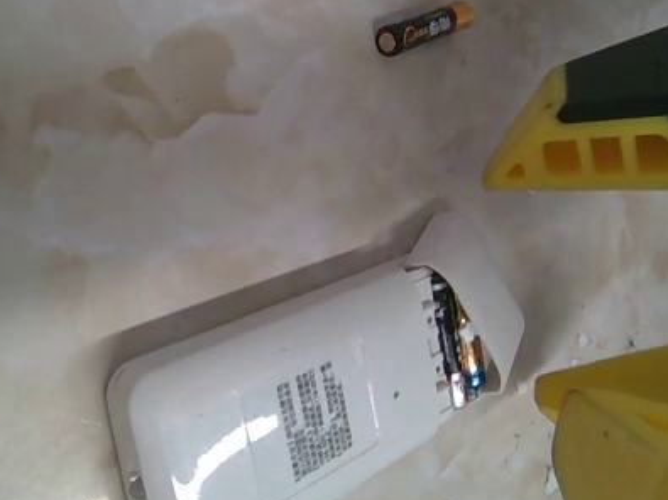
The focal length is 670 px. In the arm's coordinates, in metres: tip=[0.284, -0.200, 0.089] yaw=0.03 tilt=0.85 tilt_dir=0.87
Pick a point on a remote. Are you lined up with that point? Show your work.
Remote: pixel (286, 423)
Where the gripper would land if it went straight down: (66, 359)
Gap right in the picture: about 0.050 m
Gap up in the picture: about -0.018 m
Picture right, in the arm's axes = (cos(yaw), sin(yaw)) = (cos(0.03), sin(0.03)) = (1.000, 0.030)
Picture up, in the arm's axes = (-sin(yaw), cos(yaw)) = (-0.030, 1.000)
Move = gap right * picture right + gap up * picture up = 0.050 * (1.000, 0.030) + (-0.018) * (-0.030, 1.000) = (0.051, -0.016) m
Target = tip + move = (0.284, -0.200) + (0.051, -0.016) = (0.335, -0.216) m
Length of the move = sqrt(0.051^2 + (-0.016)^2) = 0.053 m
Lined up (within 0.02 m)? 0.053 >= 0.02, so no
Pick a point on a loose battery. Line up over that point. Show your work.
Loose battery: pixel (421, 32)
Where the gripper would land if it went straight down: (66, 359)
Gap right in the picture: about 0.109 m
Gap up in the picture: about 0.098 m
Picture right, in the arm's axes = (cos(yaw), sin(yaw)) = (cos(0.03), sin(0.03)) = (1.000, 0.030)
Picture up, in the arm's axes = (-sin(yaw), cos(yaw)) = (-0.030, 1.000)
Move = gap right * picture right + gap up * picture up = 0.109 * (1.000, 0.030) + 0.098 * (-0.030, 1.000) = (0.106, 0.101) m
Target = tip + move = (0.284, -0.200) + (0.106, 0.101) = (0.390, -0.099) m
Length of the move = sqrt(0.106^2 + 0.101^2) = 0.146 m
Lined up before moving (within 0.02 m)? 0.146 >= 0.02, so no
